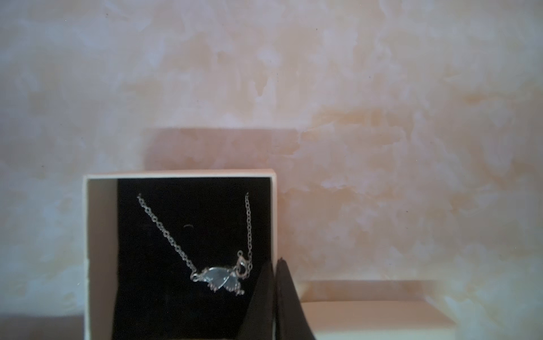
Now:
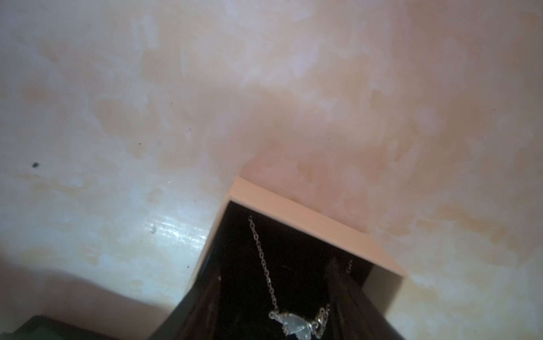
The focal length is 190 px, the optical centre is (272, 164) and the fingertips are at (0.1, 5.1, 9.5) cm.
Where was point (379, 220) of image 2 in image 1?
[268, 147]
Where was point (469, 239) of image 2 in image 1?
[353, 132]
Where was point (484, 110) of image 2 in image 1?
[309, 32]
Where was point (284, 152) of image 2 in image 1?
[166, 125]
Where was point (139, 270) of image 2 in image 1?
[68, 282]
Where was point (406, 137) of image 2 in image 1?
[259, 75]
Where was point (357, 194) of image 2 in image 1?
[240, 133]
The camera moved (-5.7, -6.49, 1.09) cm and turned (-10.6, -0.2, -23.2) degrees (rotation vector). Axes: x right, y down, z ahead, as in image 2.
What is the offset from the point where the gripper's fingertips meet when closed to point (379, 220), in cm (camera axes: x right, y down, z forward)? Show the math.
In image 1: (268, 147)
Lens distortion: small
Corrected for the turn = (268, 147) rotated by (10.6, 0.2, 23.2) degrees = (283, 111)
Shift in y = 111 - 220 = -109 px
Pixels from centre = 111 - 164 = -53 px
Depth = (focal length × move down - pixels from centre × move ahead) / shift = (190 × (-6.49) - (-53) × 1.09) / (-109) = (-1233.1 - (-57.77)) / (-109) = -1175.33 / (-109) = 10.8 cm
Right of the camera ≈ 6.1 cm
Down from the camera ≈ 2.9 cm
Offset = (right, down, depth) - fingertips = (6.1, 2.9, 10.8) - (0.1, 5.1, 9.5) = (6.0, -2.2, 1.3) cm
Between the fingers? no
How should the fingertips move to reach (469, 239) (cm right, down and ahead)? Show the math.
In image 1: (353, 132)
Lens distortion: small
Corrected for the turn = (353, 132) rotated by (10.6, 0.2, 23.2) degrees = (370, 132)
Shift in y = 132 - 239 = -107 px
Pixels from centre = 132 - 164 = -32 px
Depth = (focal length × move down - pixels from centre × move ahead) / shift = (190 × (-6.49) - (-32) × 1.09) / (-107) = (-1233.1 - (-34.88)) / (-107) = -1198.22 / (-107) = 11.2 cm
Right of the camera ≈ 11.6 cm
Down from the camera ≈ 4.2 cm
Offset = (right, down, depth) - fingertips = (11.6, 4.2, 11.2) - (0.1, 5.1, 9.5) = (11.5, -0.9, 1.7) cm
Between the fingers? no
